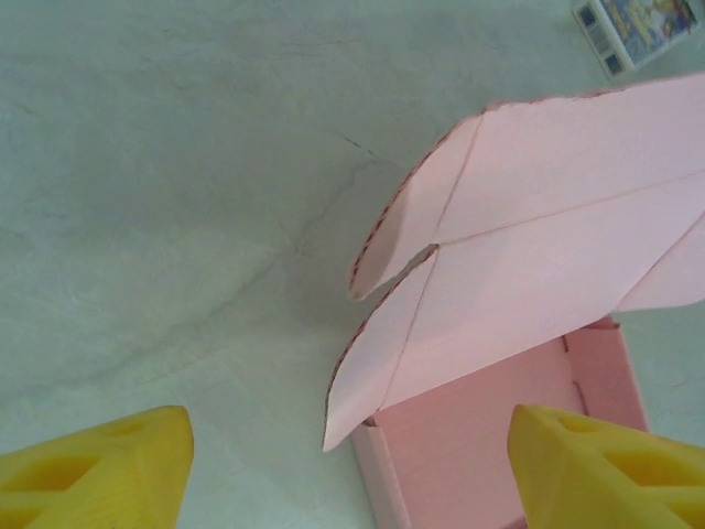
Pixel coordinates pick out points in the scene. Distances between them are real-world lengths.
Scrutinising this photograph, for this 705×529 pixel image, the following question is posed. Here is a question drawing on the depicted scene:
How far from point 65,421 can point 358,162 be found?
0.184 metres

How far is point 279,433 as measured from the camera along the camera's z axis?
209 millimetres

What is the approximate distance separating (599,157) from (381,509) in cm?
17.6

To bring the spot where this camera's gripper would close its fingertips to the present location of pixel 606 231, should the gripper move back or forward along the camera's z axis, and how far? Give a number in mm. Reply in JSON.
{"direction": "forward", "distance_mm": 54}

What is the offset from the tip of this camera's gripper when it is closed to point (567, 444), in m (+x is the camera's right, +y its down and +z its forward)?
(0.036, -0.006, -0.022)

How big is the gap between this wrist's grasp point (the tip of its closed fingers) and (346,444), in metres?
0.137

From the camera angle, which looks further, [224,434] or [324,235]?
[324,235]

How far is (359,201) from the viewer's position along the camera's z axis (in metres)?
0.235

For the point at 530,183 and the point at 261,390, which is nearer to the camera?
the point at 530,183

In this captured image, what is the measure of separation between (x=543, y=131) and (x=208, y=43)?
0.190 meters

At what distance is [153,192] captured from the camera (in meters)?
0.202

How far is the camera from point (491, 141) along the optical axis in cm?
8.5

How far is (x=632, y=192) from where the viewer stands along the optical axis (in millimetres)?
131

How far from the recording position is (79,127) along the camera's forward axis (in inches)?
7.68

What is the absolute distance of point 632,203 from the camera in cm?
13.8

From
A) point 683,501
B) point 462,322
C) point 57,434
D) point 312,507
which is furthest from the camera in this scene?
point 312,507

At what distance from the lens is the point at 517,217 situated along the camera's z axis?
115mm

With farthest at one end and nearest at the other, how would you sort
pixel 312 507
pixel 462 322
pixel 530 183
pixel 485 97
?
pixel 485 97, pixel 312 507, pixel 462 322, pixel 530 183

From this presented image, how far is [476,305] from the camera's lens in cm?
14.6

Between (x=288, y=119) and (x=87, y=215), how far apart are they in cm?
10.7

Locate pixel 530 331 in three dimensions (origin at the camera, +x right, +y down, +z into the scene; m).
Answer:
(0.083, 0.029, 0.193)

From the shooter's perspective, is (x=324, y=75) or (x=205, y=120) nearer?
(x=205, y=120)

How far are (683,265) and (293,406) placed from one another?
0.644ft

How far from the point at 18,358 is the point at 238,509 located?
116 mm

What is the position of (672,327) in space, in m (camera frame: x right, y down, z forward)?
(0.230, 0.044, 0.301)

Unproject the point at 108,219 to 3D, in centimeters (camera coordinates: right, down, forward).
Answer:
(-10.8, -2.1, 19.5)

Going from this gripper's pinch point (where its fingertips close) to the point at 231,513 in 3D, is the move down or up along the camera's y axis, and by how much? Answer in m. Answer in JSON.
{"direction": "down", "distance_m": 0.079}
